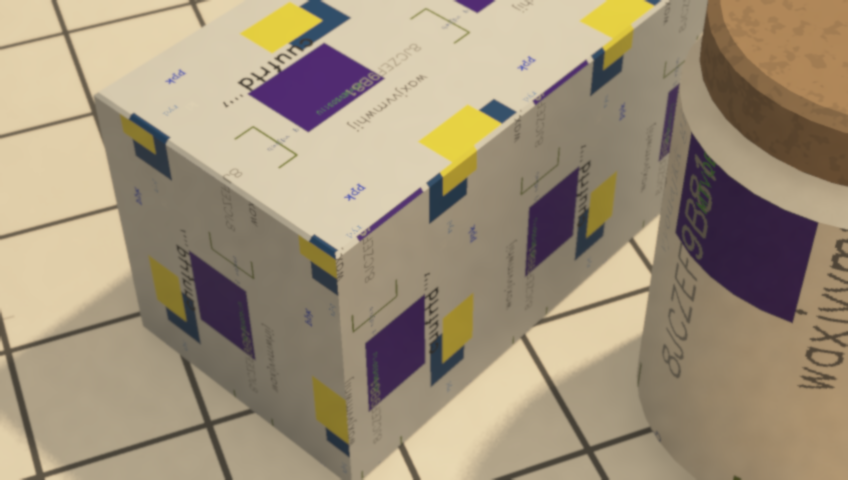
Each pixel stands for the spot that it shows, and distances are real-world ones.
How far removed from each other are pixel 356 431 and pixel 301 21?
0.286ft

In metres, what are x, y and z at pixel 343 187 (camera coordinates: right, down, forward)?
(-0.015, -0.010, 0.284)

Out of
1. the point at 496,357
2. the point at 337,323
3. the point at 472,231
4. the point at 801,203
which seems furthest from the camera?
the point at 496,357

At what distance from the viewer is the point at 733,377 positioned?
290 mm

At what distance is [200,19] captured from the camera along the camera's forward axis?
439mm

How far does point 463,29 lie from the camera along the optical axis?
317 millimetres

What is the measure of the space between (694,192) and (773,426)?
52 millimetres

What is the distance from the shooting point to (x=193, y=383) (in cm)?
34.5

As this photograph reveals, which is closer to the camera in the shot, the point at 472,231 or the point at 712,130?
the point at 712,130

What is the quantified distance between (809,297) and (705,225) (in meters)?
0.023

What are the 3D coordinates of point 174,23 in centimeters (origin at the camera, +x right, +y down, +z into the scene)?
(-7.2, -6.3, 43.7)

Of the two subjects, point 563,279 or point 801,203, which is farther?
point 563,279

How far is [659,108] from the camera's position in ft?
1.143

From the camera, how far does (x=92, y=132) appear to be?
0.405m

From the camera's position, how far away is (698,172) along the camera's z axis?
0.887 feet

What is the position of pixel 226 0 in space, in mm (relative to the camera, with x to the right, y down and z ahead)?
(-58, -71, 445)

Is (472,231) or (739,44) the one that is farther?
(472,231)

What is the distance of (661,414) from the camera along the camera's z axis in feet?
1.047

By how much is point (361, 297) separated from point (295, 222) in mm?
20

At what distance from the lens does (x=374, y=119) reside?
0.297m

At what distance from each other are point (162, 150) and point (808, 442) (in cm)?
13.9

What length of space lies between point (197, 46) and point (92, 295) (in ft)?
0.263

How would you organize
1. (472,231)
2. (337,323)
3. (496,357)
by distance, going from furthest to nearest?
(496,357)
(472,231)
(337,323)
